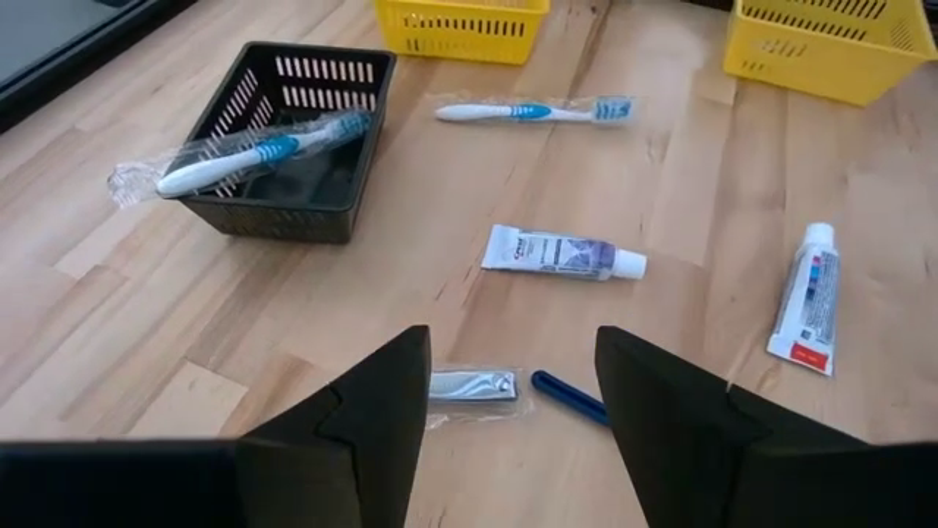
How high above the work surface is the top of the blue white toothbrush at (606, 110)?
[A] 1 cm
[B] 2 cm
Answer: [B] 2 cm
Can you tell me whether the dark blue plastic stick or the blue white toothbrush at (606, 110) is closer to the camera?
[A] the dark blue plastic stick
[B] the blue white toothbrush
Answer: [A] the dark blue plastic stick
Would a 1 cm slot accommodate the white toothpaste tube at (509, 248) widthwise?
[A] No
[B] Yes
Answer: [A] No
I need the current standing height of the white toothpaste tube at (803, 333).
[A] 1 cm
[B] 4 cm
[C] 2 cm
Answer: [C] 2 cm
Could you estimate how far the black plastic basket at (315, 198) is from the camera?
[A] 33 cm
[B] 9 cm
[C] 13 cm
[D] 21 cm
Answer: [A] 33 cm
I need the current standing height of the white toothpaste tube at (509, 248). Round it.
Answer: 2 cm
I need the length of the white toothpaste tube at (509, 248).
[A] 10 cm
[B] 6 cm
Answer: [A] 10 cm
